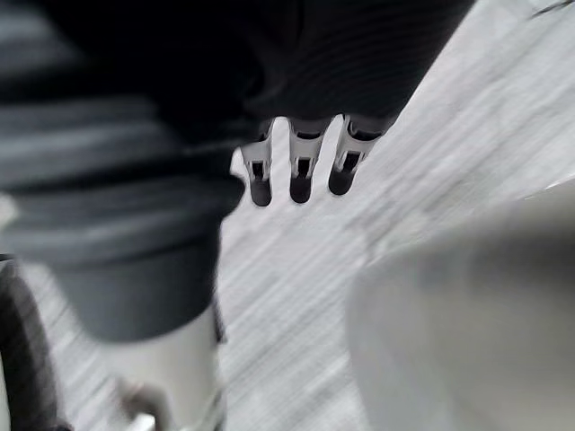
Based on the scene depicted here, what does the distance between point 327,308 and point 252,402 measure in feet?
0.86

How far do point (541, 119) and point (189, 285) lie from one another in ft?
2.23

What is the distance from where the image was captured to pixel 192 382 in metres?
0.08

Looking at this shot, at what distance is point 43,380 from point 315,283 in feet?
3.02

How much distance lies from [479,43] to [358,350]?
2.126 ft

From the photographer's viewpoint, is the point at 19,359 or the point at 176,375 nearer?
the point at 176,375

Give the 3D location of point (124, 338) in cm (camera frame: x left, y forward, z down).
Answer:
(3.8, 6.6, 2.7)

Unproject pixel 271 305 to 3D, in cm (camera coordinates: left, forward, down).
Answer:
(1.8, 59.7, 17.5)

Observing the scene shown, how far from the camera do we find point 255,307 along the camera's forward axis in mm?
609

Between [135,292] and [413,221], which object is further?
[413,221]

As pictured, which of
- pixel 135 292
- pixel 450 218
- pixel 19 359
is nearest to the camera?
pixel 135 292

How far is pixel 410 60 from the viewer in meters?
0.06

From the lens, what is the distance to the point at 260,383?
58.1 centimetres

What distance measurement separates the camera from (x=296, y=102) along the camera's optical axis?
6.2 cm

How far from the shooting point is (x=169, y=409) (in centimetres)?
7.4

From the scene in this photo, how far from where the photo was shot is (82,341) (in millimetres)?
793

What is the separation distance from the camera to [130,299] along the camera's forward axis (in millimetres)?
62

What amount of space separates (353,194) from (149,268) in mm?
545

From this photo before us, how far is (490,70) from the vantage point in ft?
1.70

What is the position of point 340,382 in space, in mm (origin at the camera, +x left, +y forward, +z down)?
(-117, 526, 302)

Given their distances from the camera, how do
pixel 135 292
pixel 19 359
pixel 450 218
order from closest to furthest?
1. pixel 135 292
2. pixel 450 218
3. pixel 19 359

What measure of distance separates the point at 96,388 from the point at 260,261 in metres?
0.61
